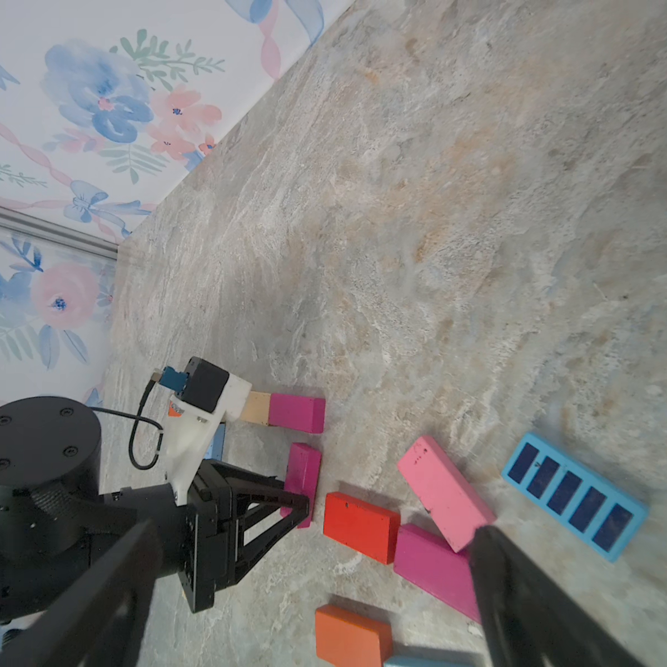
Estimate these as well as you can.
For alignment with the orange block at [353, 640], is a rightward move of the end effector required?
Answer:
Yep.
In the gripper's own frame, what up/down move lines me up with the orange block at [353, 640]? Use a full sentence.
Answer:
For the arm to point straight at the orange block at [353, 640], its up/down shift in the gripper's own frame is 21.4 centimetres down.
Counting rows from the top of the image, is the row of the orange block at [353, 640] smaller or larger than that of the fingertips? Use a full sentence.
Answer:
The row number is larger for the orange block at [353, 640].
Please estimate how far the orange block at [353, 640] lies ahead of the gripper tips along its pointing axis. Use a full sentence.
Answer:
Counting only the direction the gripper points, the orange block at [353, 640] is ahead of the jaw tips by 8.5 centimetres.
